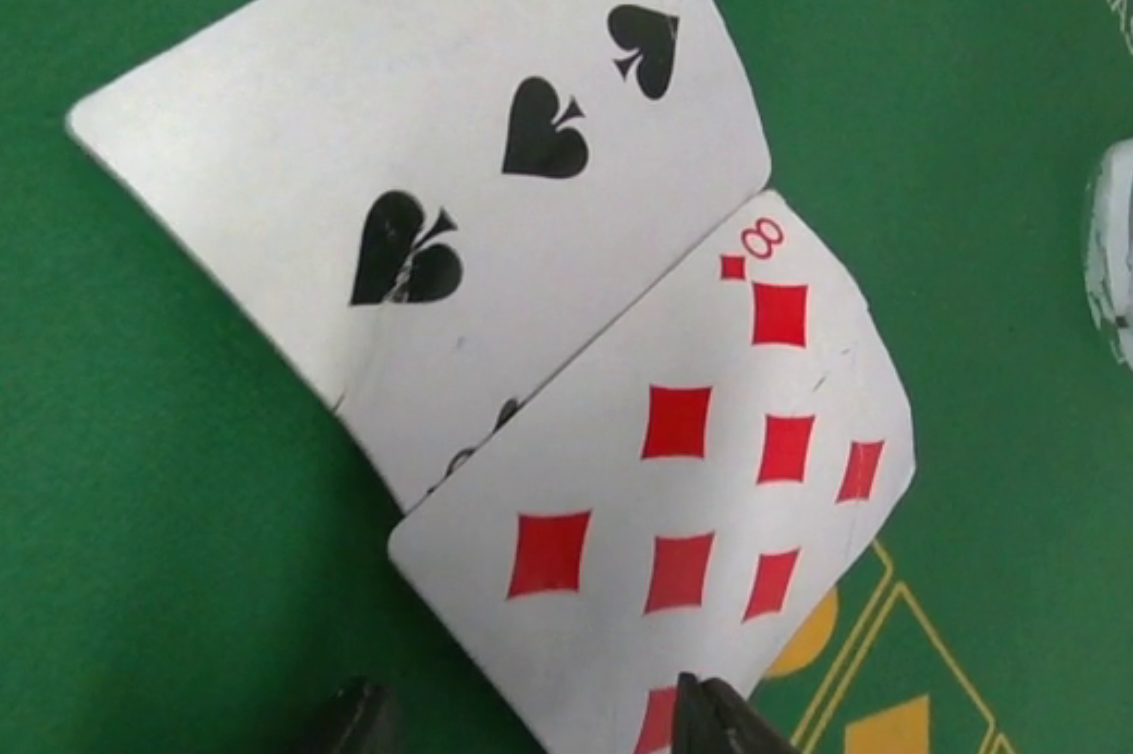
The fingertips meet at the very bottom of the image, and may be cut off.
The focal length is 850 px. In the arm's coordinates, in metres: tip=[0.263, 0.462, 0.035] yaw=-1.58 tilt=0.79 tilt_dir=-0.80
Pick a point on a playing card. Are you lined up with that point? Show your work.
Playing card: pixel (654, 521)
Spot straight below the gripper: (478, 707)
Error right in the image ≈ 0.023 m
Error up in the image ≈ 0.023 m
Image right, in the arm's axes = (cos(yaw), sin(yaw)) = (cos(-1.58), sin(-1.58)) = (-0.009, -1.000)
Image up, in the arm's axes = (-sin(yaw), cos(yaw)) = (1.000, -0.009)
Move = error right * image right + error up * image up = 0.023 * (-0.009, -1.000) + 0.023 * (1.000, -0.009) = (0.023, -0.023) m
New position = tip + move = (0.263, 0.462) + (0.023, -0.023) = (0.286, 0.439) m
Distance to move = sqrt(0.023^2 + (-0.023)^2) = 0.033 m
Lined up (within 0.02 m)? 0.033 >= 0.02, so no
